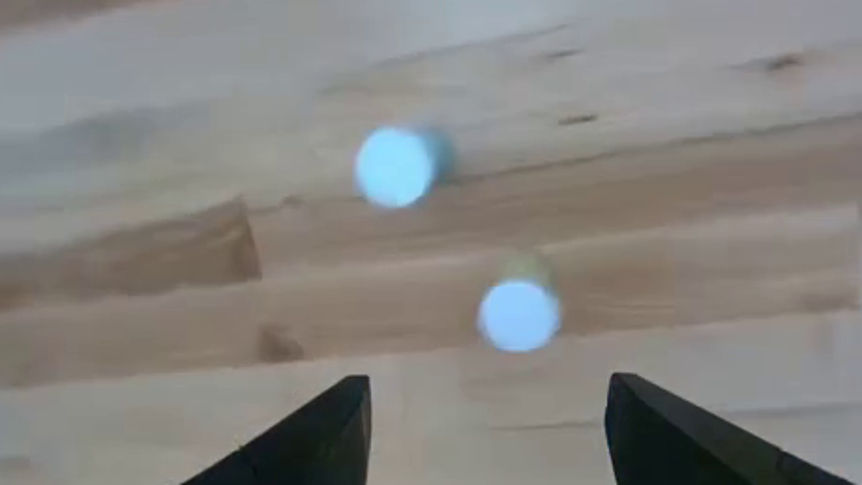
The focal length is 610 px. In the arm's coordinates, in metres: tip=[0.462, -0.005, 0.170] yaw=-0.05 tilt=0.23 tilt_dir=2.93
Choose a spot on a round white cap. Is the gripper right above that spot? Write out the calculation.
Round white cap: pixel (400, 163)
Spot straight below the gripper: (550, 224)
Gap right in the picture ≈ -0.047 m
Gap up in the picture ≈ 0.031 m
Picture right, in the arm's axes = (cos(yaw), sin(yaw)) = (cos(-0.05), sin(-0.05)) = (0.999, -0.050)
Picture up, in the arm's axes = (-sin(yaw), cos(yaw)) = (0.050, 0.999)
Move = gap right × picture right + gap up × picture up = -0.047 × (0.999, -0.050) + 0.031 × (0.050, 0.999) = (-0.045, 0.033) m
Goal = tip + move = (0.462, -0.005) + (-0.045, 0.033) = (0.417, 0.028) m
Length of the move = √((-0.045)² + 0.033²) = 0.056 m
Lined up (within 0.02 m)? 0.056 ≥ 0.02, so no
